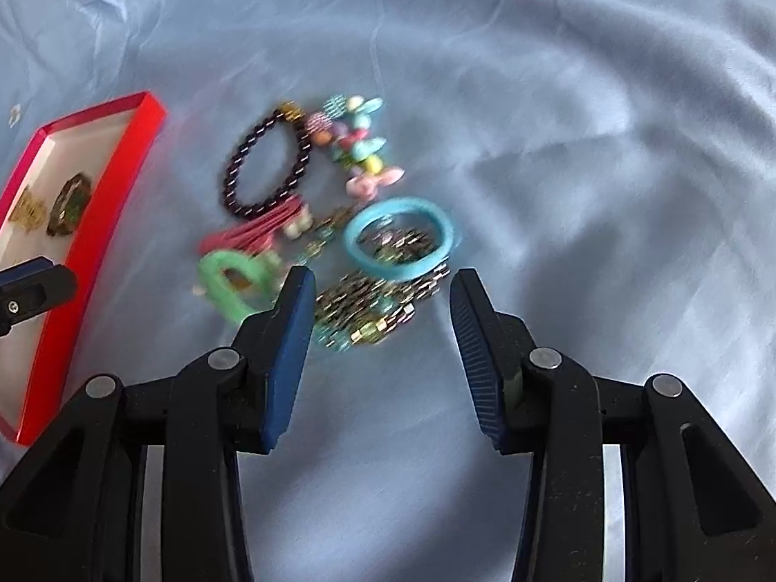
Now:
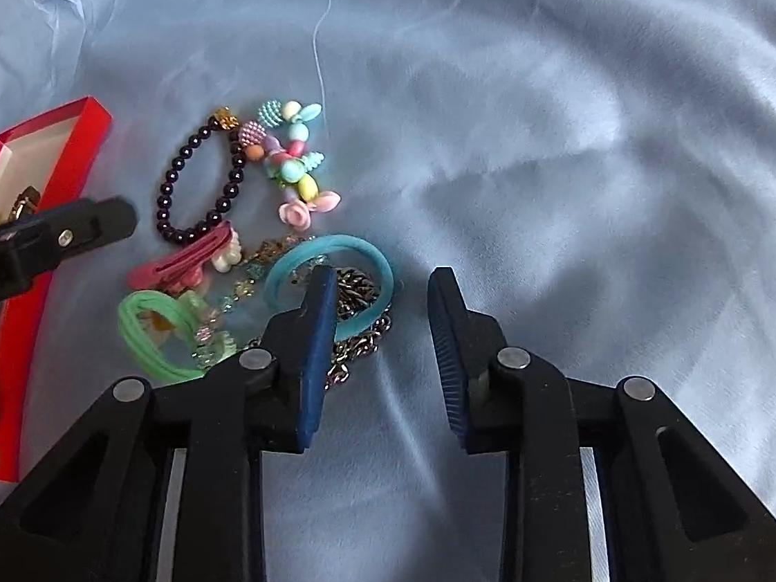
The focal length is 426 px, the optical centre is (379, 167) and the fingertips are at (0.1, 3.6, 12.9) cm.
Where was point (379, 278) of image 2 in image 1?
[439, 233]
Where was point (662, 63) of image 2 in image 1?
[663, 67]
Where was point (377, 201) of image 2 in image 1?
[434, 174]
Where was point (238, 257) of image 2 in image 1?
[309, 223]
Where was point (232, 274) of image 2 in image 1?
[304, 238]
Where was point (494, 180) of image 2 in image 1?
[530, 158]
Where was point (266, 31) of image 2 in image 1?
[325, 37]
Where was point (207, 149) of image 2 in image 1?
[272, 137]
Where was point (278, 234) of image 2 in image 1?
[346, 203]
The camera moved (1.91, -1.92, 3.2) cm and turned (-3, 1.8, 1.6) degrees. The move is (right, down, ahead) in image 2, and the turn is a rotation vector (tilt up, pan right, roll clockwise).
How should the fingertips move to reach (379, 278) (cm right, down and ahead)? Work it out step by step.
In image 1: (439, 233)
Lens distortion: small
Corrected for the turn = (439, 233) rotated by (3, -1.8, -1.6) degrees = (427, 209)
Disparity in y = 209 − 278 = -69 px
Pixels from centre = 209 − 167 = 42 px
Depth = (focal length × move down − pixels from centre × move ahead) ÷ disparity = (426 × (-1.92) − 42 × 3.2) ÷ (-69) = (-817.92 − 134.4) ÷ (-69) = -952.32 ÷ (-69) = 13.8 cm
Right of the camera = (x − centre x) × depth ÷ focal length = (379 − 379) × 13.8 ÷ 426 = 0.0 cm
Down from the camera = (y − centre y) × depth ÷ focal length = (278 − 167) × 13.8 ÷ 426 = 3.6 cm
From the fingertips = (right, down, depth) − fingertips = (0.0, 3.6, 13.8) − (0.1, 3.6, 12.9) = (-0.1, 0.0, 0.9) cm
Is that point where the fingertips would close? maybe
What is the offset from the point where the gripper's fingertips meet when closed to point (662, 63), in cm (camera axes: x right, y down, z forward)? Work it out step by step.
In image 1: (663, 67)
Lens distortion: too large to triangulate
Depth by eye ≈ 13.1 cm
Right of the camera ≈ 10.7 cm
Down from the camera ≈ -3.9 cm
From the fingertips = (right, down, depth) − fingertips = (10.7, -3.9, 13.1) − (0.1, 3.6, 12.9) = (10.6, -7.5, 0.2) cm
Is that point where the fingertips would close? no
